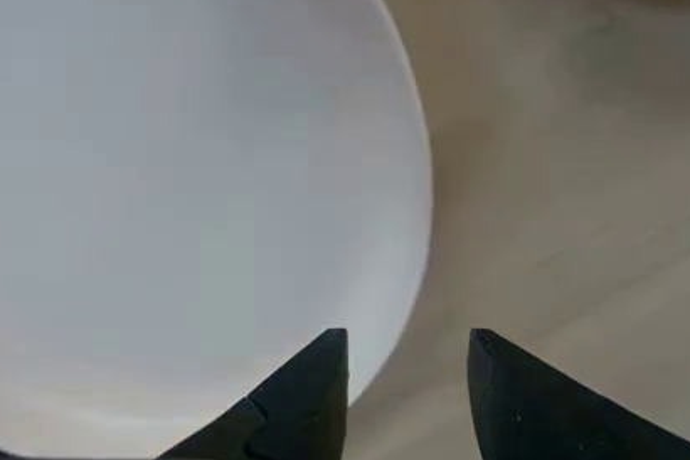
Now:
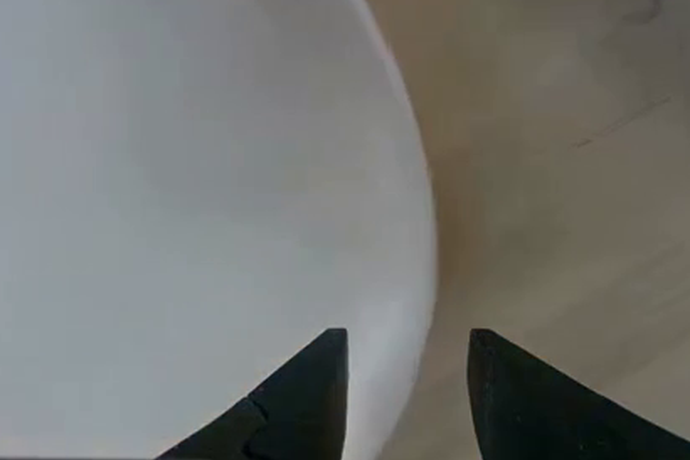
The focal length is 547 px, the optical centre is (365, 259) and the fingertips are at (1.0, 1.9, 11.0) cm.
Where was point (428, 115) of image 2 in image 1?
[431, 98]
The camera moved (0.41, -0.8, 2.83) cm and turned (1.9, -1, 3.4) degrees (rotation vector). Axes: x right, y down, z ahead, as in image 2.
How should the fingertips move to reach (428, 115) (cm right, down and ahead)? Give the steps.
Same point in image 1: (431, 98)
Lens distortion: small
Corrected for the turn = (431, 98) rotated by (-1.9, 1, -3.4) degrees = (431, 113)
Shift in x = 431 - 428 = 3 px, too small to triangulate
Depth ≈ 11.0 cm
Right of the camera = (x - centre x) * depth / focal length = (428 - 365) * 11.0 / 547 = 1.3 cm
Down from the camera = (y - centre y) * depth / focal length = (115 - 259) * 11.0 / 547 = -2.9 cm
Offset = (right, down, depth) - fingertips = (1.3, -2.9, 11.0) - (1.0, 1.9, 11.0) = (0.3, -4.8, 0.0) cm
Is that point where the fingertips would close? no
